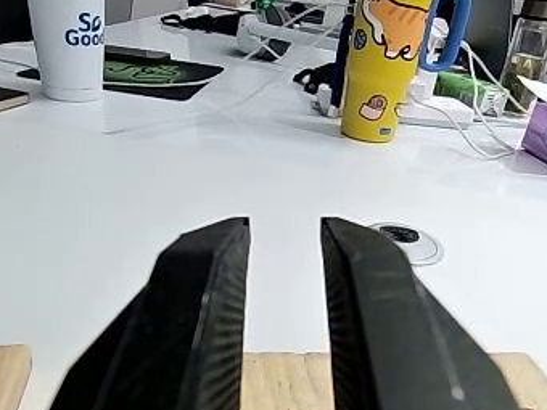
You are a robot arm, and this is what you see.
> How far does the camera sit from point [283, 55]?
1.10 metres
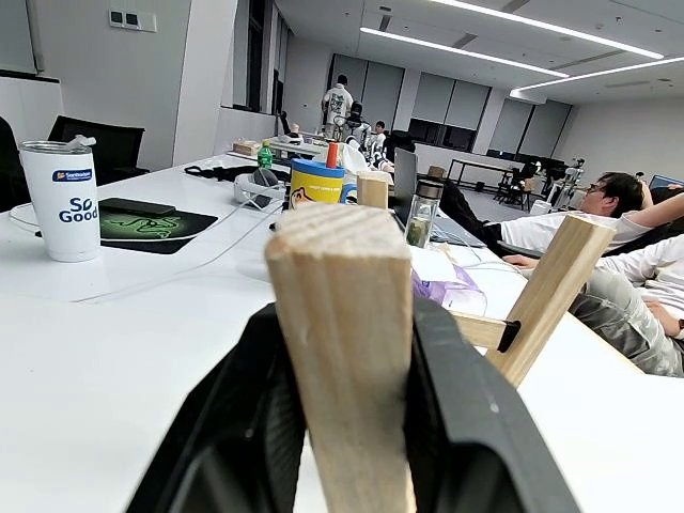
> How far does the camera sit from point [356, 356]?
0.06 metres
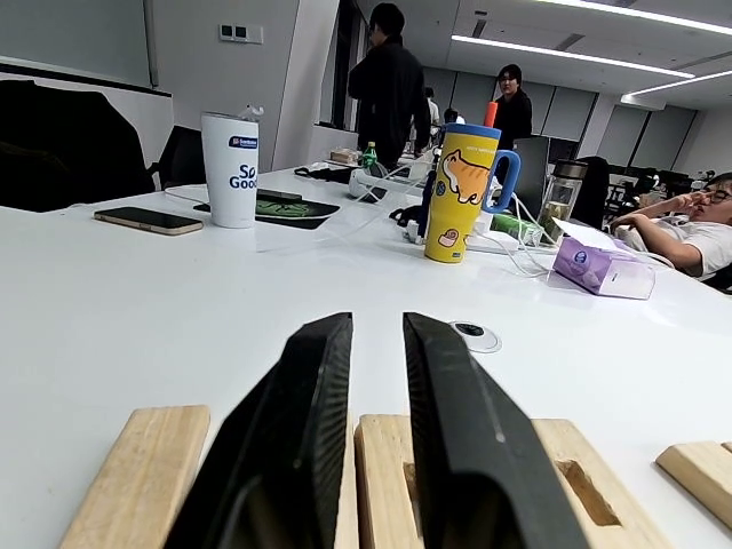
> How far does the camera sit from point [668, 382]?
0.32 metres
